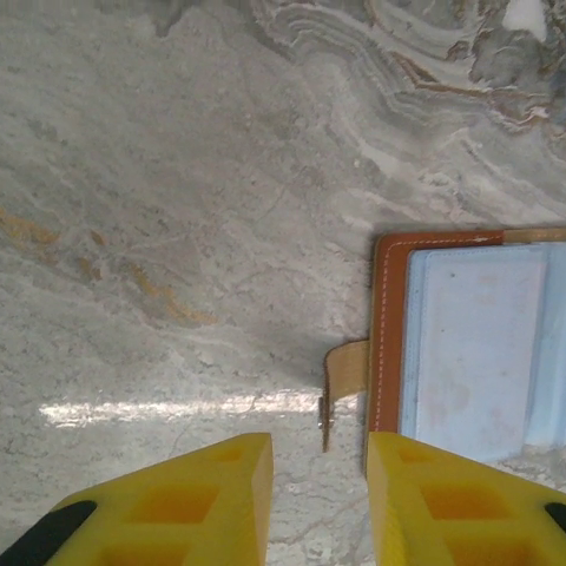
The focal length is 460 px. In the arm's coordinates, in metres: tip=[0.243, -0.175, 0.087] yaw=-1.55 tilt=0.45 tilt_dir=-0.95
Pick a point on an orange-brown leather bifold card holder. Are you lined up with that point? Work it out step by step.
Orange-brown leather bifold card holder: pixel (515, 339)
Going straight down, the gripper lands at: (239, 344)
Offset right in the picture ≈ 0.114 m
Offset up in the picture ≈ -0.009 m
Picture right, in the arm's axes = (cos(yaw), sin(yaw)) = (cos(-1.55), sin(-1.55)) = (0.021, -1.000)
Picture up, in the arm's axes = (-sin(yaw), cos(yaw)) = (1.000, 0.021)
Move = offset right × picture right + offset up × picture up = 0.114 × (0.021, -1.000) + (-0.009) × (1.000, 0.021) = (-0.007, -0.114) m
Target = tip + move = (0.243, -0.175) + (-0.007, -0.114) = (0.236, -0.289) m
Distance to move = √((-0.007)² + (-0.114)²) = 0.114 m
Lined up (within 0.02 m)? 0.114 ≥ 0.02, so no
